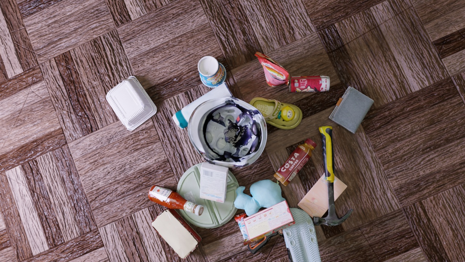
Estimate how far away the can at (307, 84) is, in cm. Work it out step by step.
Endpoints: (289, 84), (330, 83)
Actual size ≈ 14.0 cm
Size in the image = √((330 - 289)² + (84 - 83)²) = 41 px
Focal length ≈ 330 px
Depth = focal length · actual size / size in the image = 330 · 14.0 / 41 = 112.7 cm
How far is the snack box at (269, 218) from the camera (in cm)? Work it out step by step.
Endpoints: (246, 231), (291, 211)
Actual size ≈ 15.7 cm
Size in the image = √((291 - 246)² + (231 - 211)²) = 49 px
Depth = focal length · actual size / size in the image = 330 · 15.7 / 49 = 105.7 cm
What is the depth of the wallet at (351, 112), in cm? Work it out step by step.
Endpoints: (361, 92), (340, 125)
Actual size ≈ 13.1 cm
Size in the image = √((361 - 340)² + (125 - 92)²) = 39 px
Depth = focal length · actual size / size in the image = 330 · 13.1 / 39 = 110.8 cm
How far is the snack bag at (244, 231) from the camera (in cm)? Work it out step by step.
Endpoints: (239, 214), (249, 244)
Actual size ≈ 10.8 cm
Size in the image = √((249 - 239)² + (244 - 214)²) = 32 px
Depth = focal length · actual size / size in the image = 330 · 10.8 / 32 = 111.4 cm
